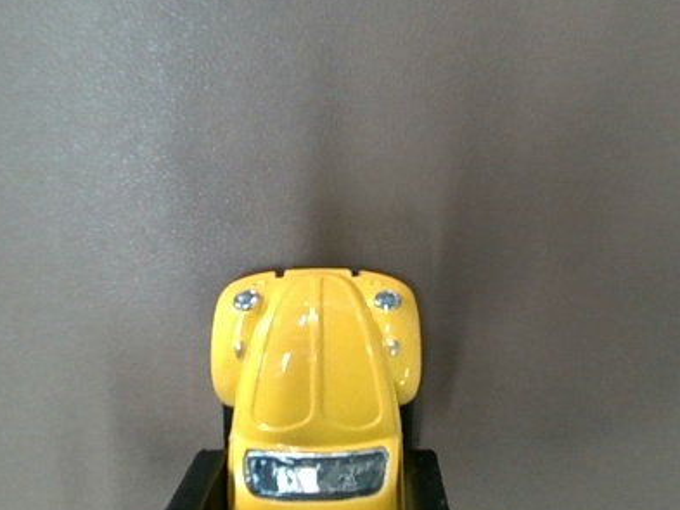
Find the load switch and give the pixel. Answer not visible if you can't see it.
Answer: not visible
Locate the yellow beetle car and estimate the distance from the camera (meters). Answer not visible if you can't see it.
Answer: x=315, y=391, 0.140 meters
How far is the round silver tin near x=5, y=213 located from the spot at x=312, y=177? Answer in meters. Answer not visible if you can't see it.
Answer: not visible
